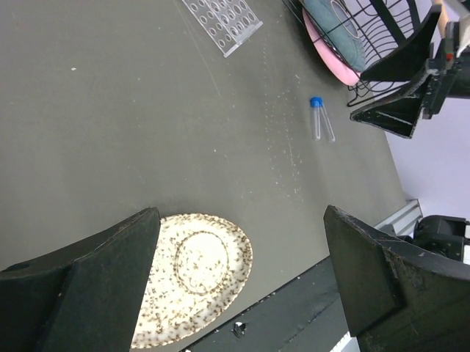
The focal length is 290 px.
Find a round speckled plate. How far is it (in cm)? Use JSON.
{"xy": [203, 259], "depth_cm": 30.5}
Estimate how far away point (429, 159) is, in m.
0.724
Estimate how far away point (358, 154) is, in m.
0.607
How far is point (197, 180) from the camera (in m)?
0.329
